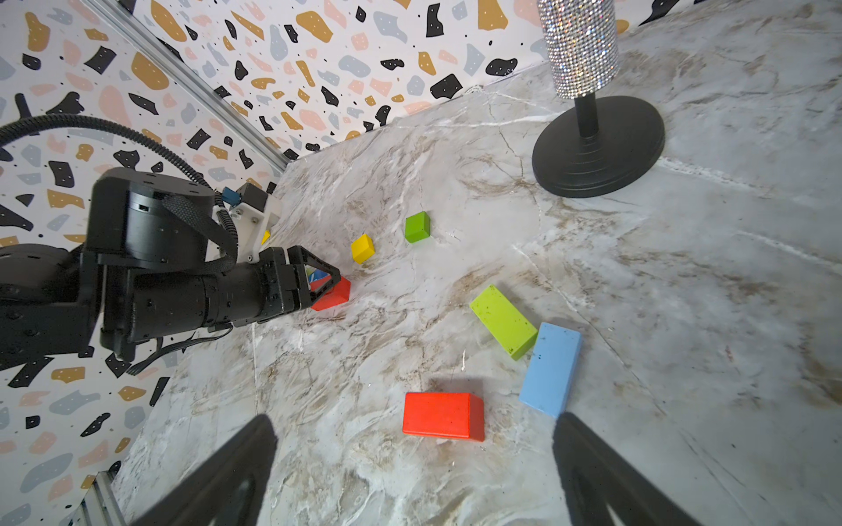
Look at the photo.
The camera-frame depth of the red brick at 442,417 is 23 centimetres.
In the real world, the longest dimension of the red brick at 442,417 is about 6 centimetres.
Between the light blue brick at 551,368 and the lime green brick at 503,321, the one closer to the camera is the light blue brick.
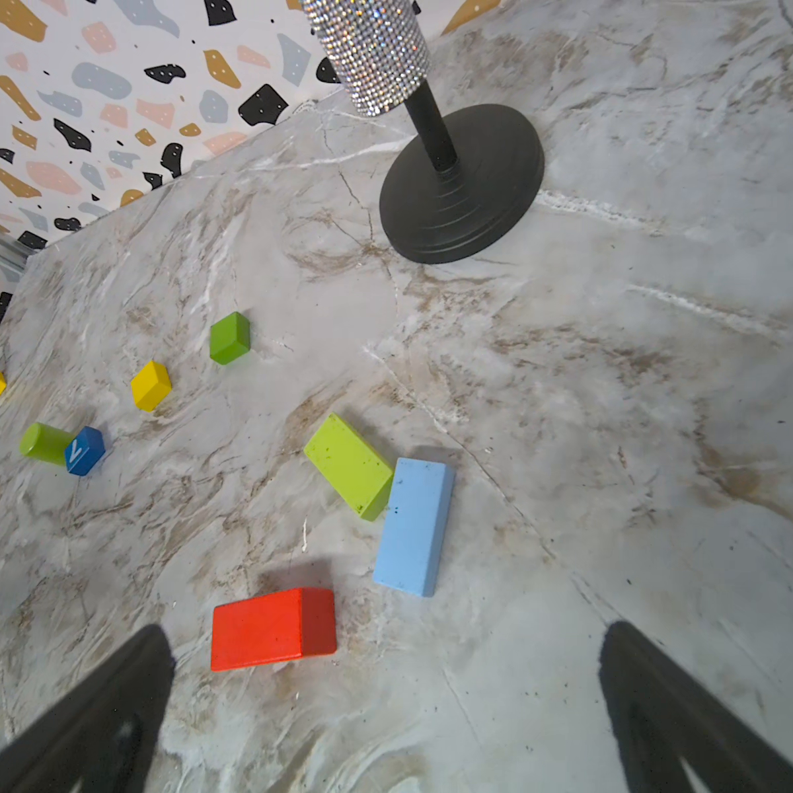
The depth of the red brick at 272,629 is 22 centimetres.
